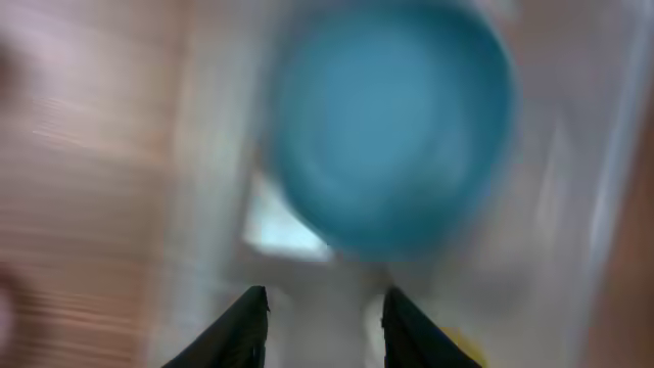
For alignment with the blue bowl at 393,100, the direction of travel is right.
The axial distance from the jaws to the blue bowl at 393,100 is 0.231 meters.
